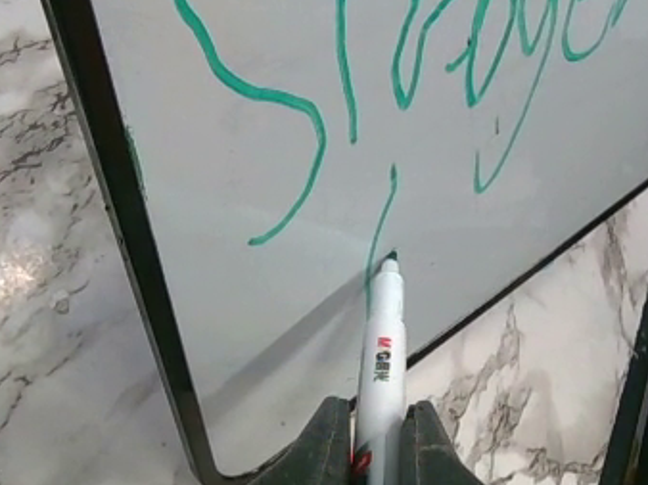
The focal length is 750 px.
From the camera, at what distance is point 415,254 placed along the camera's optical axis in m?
0.211

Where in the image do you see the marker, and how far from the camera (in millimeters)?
(384, 346), 162 millimeters

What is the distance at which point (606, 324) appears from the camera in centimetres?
38.5

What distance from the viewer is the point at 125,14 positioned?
0.385ft

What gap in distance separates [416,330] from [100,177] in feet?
0.426

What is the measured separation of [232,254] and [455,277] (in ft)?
0.314

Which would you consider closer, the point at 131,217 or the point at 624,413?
the point at 131,217

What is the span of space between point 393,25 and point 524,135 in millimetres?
77

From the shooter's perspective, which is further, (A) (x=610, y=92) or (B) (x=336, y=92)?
(A) (x=610, y=92)

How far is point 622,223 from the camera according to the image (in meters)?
0.443

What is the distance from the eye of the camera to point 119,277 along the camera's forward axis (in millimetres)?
231

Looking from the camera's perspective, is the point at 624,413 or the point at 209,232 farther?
the point at 624,413

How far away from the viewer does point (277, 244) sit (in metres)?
0.169

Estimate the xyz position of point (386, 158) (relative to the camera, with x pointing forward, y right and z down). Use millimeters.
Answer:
(180, 15, -20)

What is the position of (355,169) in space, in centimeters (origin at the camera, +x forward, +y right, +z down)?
(17.4, 0.8, -1.6)

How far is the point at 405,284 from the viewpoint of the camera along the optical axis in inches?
8.50

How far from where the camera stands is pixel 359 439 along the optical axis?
0.405ft

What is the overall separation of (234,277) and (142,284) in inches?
0.90
